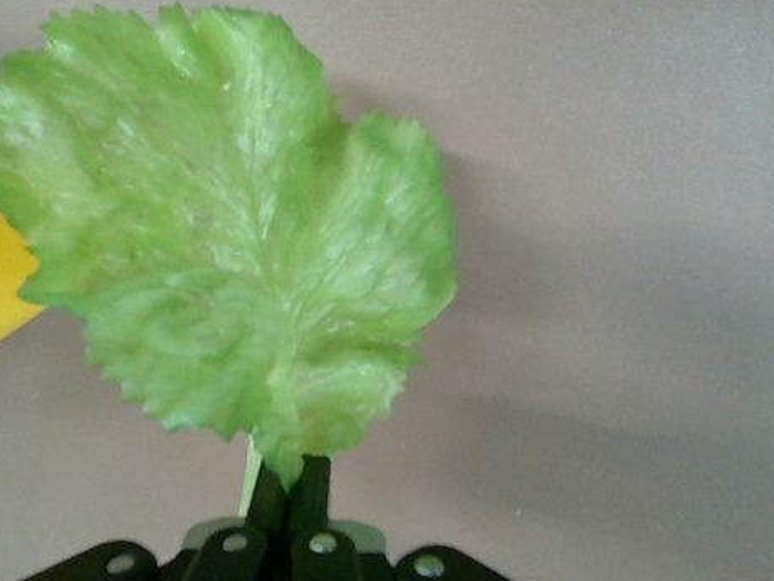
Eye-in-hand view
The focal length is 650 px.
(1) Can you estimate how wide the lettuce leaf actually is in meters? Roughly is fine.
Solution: ~0.10 m.
